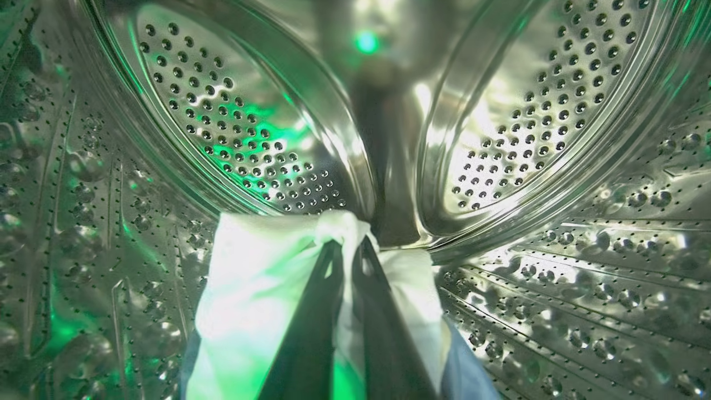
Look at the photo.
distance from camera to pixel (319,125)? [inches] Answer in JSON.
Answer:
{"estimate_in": 11.3}
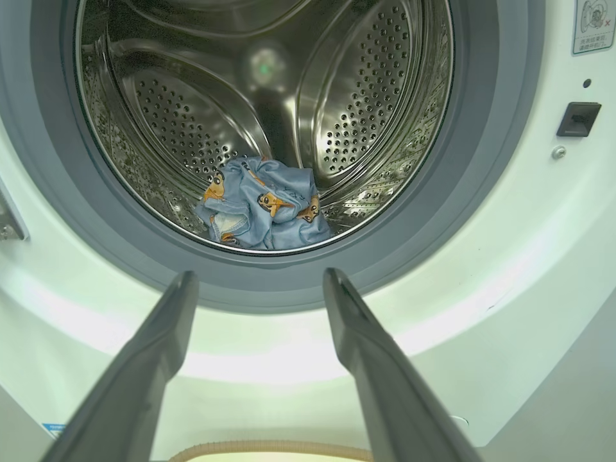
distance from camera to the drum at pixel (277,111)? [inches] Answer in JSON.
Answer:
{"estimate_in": 20.8}
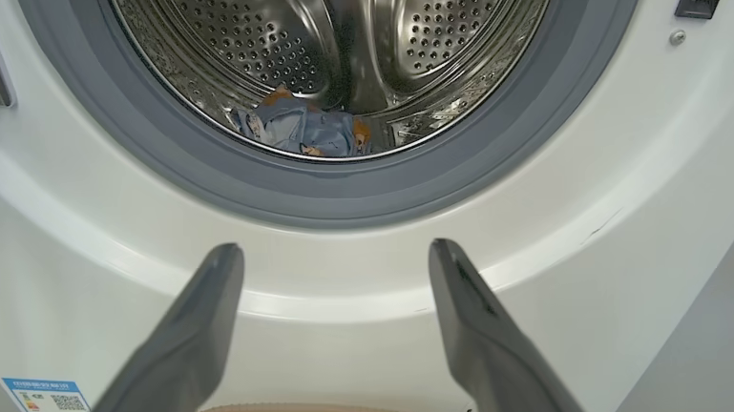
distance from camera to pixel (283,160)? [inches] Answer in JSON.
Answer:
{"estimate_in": 14.5}
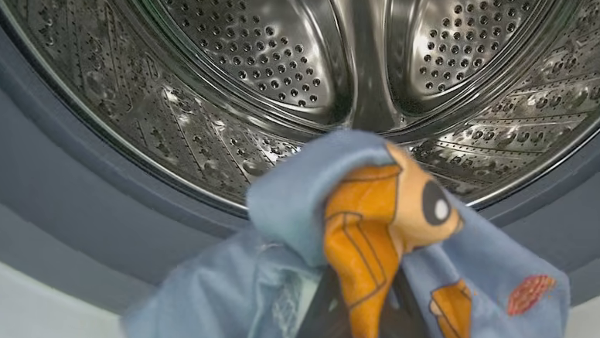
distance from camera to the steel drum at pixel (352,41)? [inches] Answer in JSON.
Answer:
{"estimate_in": 17.8}
